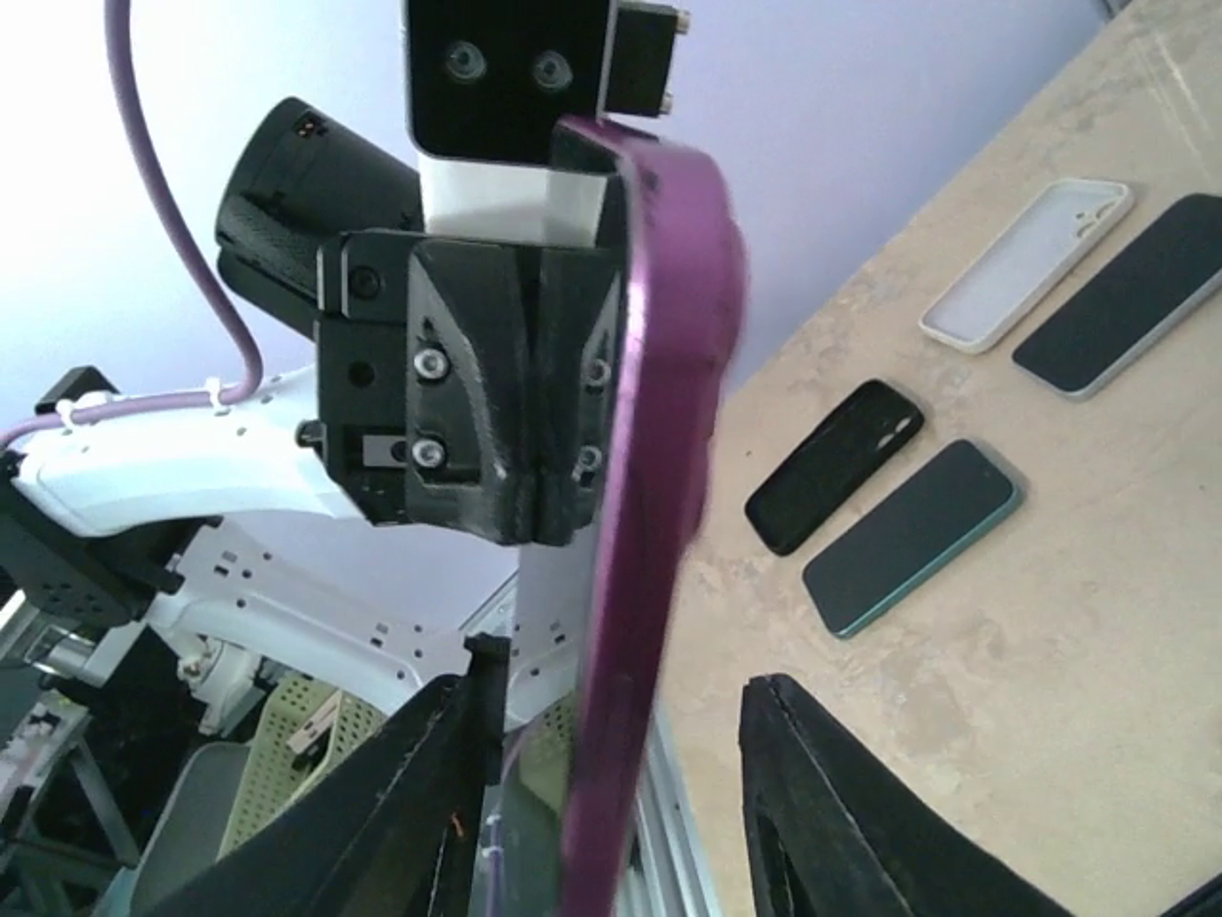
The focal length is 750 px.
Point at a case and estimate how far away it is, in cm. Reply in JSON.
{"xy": [1062, 224], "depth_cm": 54.1}
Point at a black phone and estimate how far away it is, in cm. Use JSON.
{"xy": [961, 495], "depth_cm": 46.7}
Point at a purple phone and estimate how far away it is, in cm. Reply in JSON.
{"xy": [669, 218], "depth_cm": 6.1}
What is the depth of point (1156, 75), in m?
0.562
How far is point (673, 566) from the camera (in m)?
0.067
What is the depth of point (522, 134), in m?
0.165
